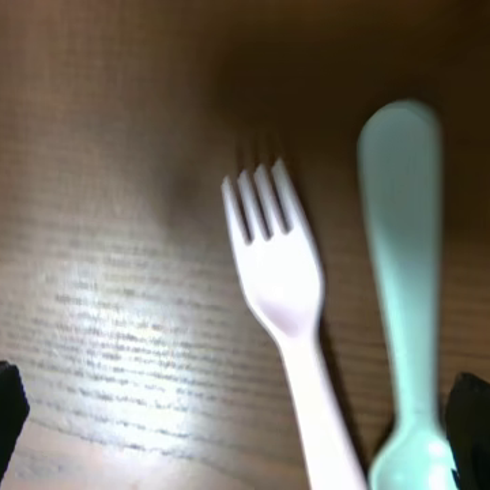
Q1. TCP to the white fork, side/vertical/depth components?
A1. right: 1 inch, up: 0 inches, forward: 2 inches

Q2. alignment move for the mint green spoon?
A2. right: 2 inches, up: 2 inches

